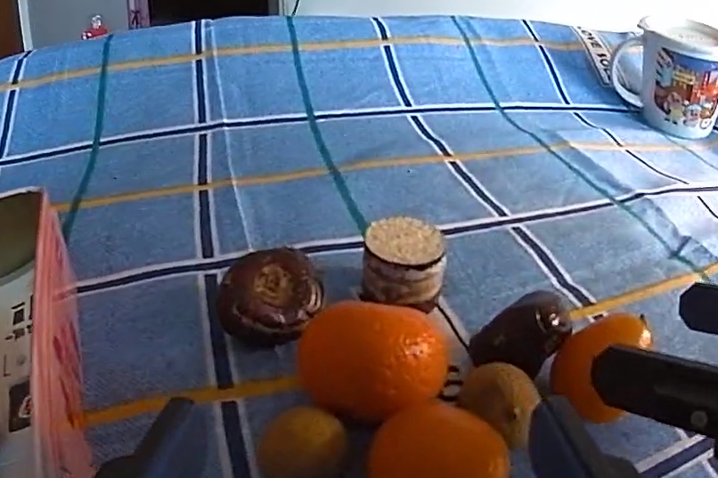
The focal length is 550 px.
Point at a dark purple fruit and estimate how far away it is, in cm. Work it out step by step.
Pixel: (522, 331)
Edges: (495, 314), (550, 355)
Size in pixels = sqrt((550 - 495)^2 + (355 - 314)^2) = 69 px
Actual size: about 2.3 cm
Distance from the camera = focal length * actual size / size in pixels = 550 * 2.3 / 69 = 18.3 cm
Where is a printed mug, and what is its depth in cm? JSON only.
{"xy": [684, 74], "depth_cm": 39.1}
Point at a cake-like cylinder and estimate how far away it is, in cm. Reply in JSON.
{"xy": [404, 263], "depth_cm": 20.4}
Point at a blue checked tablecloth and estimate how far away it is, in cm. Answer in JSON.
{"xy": [470, 153], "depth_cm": 35.1}
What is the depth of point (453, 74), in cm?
43.3
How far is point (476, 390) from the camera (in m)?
0.164
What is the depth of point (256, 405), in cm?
17.8
